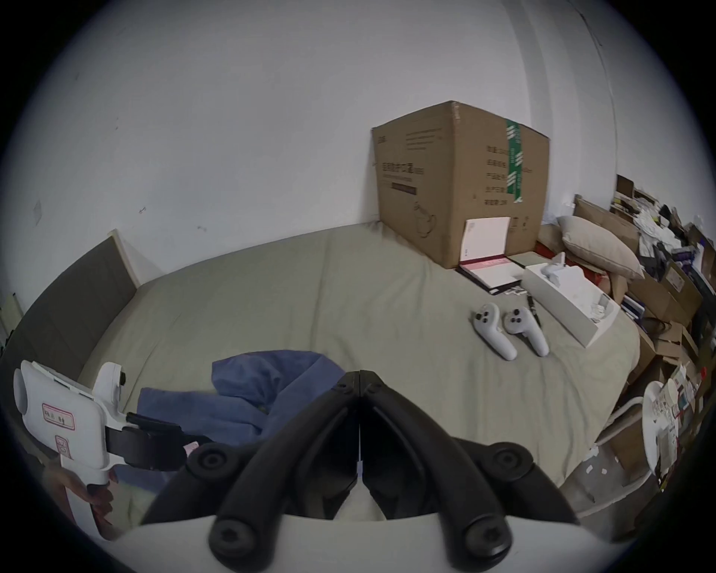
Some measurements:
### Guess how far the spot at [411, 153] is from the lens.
about 0.627 meters

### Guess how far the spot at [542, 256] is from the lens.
about 0.669 meters

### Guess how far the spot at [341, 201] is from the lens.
about 1.017 meters

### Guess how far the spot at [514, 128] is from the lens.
about 0.416 meters

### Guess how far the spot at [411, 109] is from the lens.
about 0.830 meters

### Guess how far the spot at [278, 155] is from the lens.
about 0.807 meters

